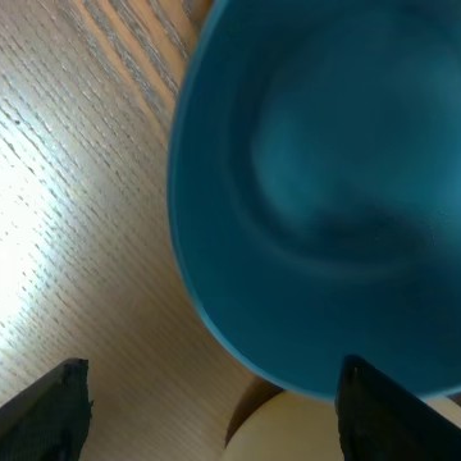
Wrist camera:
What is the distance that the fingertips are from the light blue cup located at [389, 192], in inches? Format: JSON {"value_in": 5.2}
